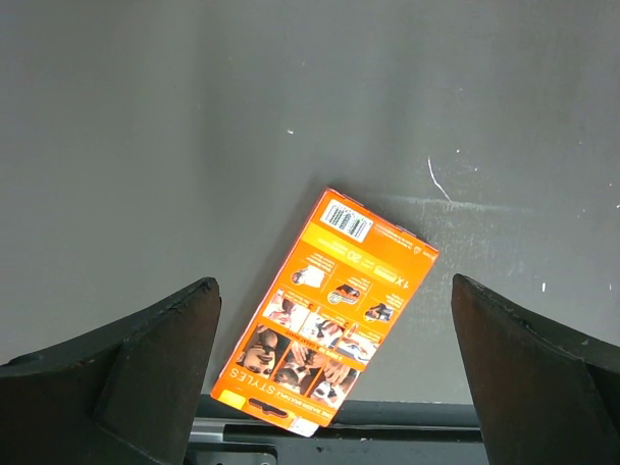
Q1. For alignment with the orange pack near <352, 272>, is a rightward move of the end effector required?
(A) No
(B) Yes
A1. B

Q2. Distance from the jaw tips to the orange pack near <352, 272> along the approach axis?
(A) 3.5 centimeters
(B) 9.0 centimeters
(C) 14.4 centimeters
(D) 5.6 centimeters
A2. B

